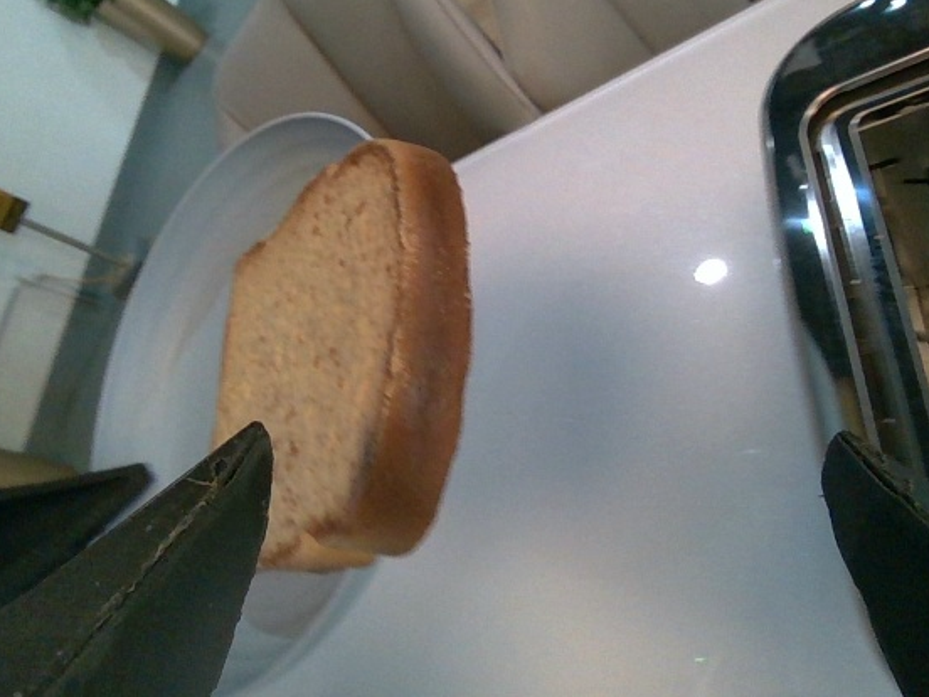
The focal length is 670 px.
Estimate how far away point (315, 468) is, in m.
0.16
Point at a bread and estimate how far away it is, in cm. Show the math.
Position in the image: (349, 345)
Edges: (319, 569), (374, 140)
Apparent span = √((374 - 319)² + (569 - 140)²) = 433 px
Actual span ≈ 10.9 cm
Distance = focal length · actual span / apparent span = 670 · 10.9 / 433 = 16.9 cm
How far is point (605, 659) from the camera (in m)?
0.41
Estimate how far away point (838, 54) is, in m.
0.24
